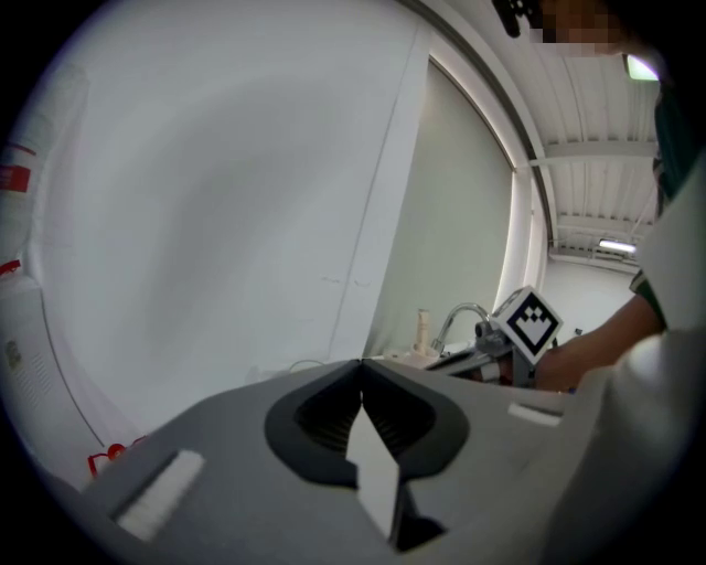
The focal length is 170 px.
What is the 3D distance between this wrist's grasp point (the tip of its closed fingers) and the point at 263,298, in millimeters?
251

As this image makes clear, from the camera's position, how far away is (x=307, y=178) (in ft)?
0.92

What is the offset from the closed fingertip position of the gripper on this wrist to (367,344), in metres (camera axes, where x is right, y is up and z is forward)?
(0.042, -0.188, 0.496)

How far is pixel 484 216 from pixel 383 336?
1.05 m

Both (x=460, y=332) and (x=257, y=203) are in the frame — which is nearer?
(x=257, y=203)

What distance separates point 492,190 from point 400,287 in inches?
46.36

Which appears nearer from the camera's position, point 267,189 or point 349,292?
point 267,189

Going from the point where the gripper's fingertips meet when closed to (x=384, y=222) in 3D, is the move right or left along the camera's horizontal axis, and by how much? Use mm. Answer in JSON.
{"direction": "right", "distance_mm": 61}

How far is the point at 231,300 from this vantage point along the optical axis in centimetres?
26.0

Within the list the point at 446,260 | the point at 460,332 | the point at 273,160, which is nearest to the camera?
the point at 273,160

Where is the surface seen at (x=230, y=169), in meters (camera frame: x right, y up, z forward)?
(-0.219, 0.197, 0.218)

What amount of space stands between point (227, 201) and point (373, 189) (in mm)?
293

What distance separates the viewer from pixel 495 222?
3.412 ft

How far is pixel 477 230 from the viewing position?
0.89 m

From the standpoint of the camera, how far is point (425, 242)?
0.66 metres

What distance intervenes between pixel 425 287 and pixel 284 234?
2.053 ft

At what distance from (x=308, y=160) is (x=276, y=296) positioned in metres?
0.27

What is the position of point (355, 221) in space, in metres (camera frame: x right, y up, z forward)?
(0.002, 0.128, 0.341)

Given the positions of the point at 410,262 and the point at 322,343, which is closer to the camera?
the point at 322,343

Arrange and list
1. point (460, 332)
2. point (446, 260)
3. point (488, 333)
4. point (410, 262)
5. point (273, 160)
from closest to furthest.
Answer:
point (488, 333)
point (273, 160)
point (410, 262)
point (446, 260)
point (460, 332)

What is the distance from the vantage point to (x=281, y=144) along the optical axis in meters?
0.25

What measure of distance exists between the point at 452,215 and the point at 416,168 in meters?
0.32

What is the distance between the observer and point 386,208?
36.8 cm

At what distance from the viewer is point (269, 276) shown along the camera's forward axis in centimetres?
28.5

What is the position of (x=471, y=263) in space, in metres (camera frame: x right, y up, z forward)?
(0.718, 0.112, 0.899)

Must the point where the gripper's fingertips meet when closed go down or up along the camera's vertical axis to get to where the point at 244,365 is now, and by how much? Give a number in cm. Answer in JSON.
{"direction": "down", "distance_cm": 12.0}

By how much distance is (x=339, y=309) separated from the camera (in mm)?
360
